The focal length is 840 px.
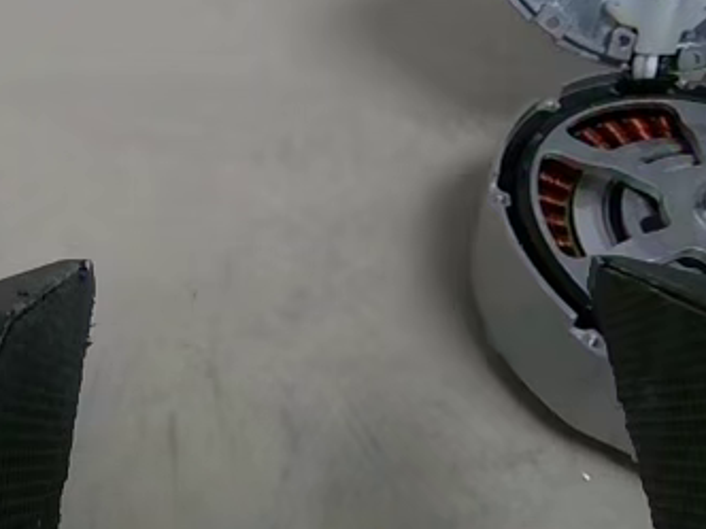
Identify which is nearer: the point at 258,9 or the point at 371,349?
the point at 371,349

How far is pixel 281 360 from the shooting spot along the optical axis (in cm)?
17.9

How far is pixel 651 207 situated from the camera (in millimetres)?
181

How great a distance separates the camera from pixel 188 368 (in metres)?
0.175

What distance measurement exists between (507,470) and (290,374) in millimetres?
46

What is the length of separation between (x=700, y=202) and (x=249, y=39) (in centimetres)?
13.5

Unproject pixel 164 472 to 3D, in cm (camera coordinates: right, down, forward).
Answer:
(-3.6, 4.0, 16.0)

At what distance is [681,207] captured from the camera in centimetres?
17.8

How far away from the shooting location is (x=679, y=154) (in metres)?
0.191

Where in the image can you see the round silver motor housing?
(694, 256)

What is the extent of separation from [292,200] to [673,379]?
13.1 cm

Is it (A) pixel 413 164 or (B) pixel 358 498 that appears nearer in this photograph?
(B) pixel 358 498

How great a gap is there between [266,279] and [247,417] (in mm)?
36

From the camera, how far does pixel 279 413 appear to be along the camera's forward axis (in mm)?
171

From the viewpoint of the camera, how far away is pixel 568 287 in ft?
0.532

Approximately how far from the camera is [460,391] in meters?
0.179

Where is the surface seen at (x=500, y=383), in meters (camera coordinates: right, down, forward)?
(0.030, 0.025, 0.181)
